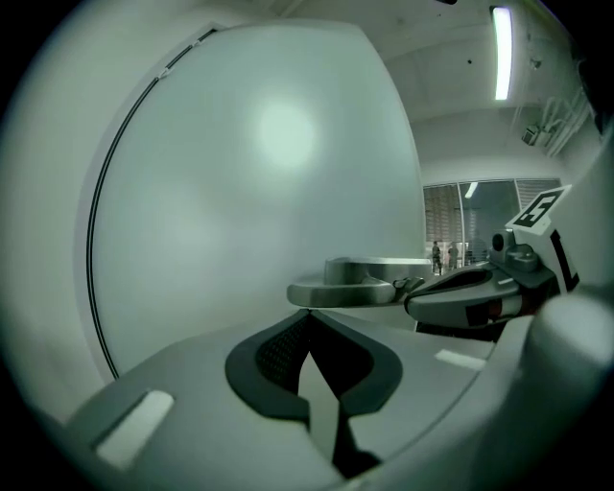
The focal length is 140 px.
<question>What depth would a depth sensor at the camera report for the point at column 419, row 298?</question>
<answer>10.5 centimeters</answer>
